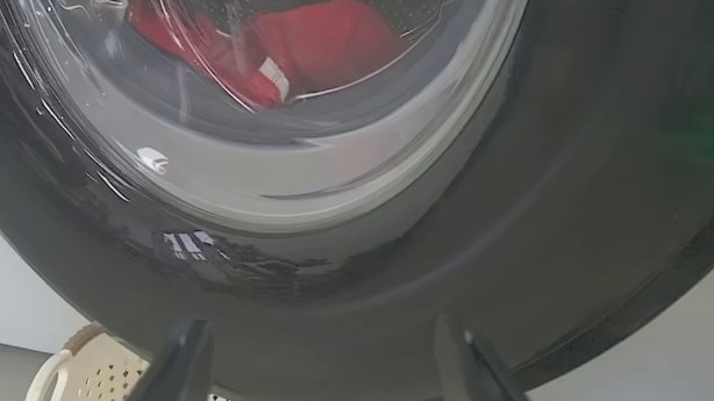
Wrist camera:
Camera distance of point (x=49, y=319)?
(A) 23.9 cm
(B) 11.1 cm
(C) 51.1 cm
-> (C) 51.1 cm
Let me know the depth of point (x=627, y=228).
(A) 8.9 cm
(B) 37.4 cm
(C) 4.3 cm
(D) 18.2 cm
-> (D) 18.2 cm
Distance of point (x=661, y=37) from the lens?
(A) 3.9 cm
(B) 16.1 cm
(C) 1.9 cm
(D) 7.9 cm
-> (B) 16.1 cm
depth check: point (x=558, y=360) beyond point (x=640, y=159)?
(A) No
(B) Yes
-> (B) Yes
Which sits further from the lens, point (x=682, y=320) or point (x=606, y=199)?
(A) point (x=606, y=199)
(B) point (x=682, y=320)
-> (B) point (x=682, y=320)
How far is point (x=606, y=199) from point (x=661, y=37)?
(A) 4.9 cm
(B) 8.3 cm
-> (A) 4.9 cm
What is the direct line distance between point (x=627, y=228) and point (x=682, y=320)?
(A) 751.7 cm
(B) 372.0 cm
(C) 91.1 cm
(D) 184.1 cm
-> (C) 91.1 cm
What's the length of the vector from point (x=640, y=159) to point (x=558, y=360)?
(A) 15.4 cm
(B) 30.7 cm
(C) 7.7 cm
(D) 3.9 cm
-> (C) 7.7 cm
